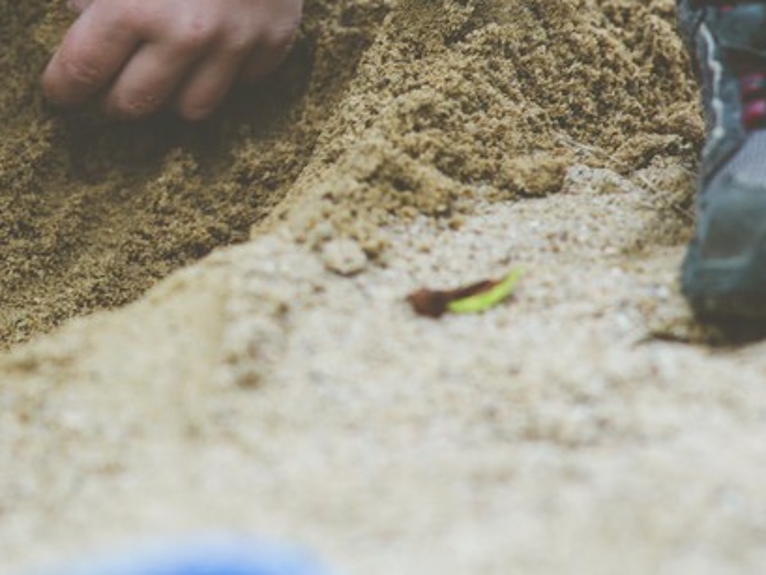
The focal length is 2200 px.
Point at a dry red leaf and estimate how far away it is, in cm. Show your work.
Position in the image: (446, 296)
Endpoints: (411, 308), (502, 280)
Apparent size = √((502 - 411)² + (308 - 280)²) = 95 px
Actual size ≈ 2.9 cm
Distance from the camera = focal length × actual size / apparent size = 2200 × 2.9 / 95 = 67.2 cm
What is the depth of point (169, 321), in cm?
65.0
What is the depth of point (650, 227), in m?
0.71
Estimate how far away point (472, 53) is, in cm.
75.5
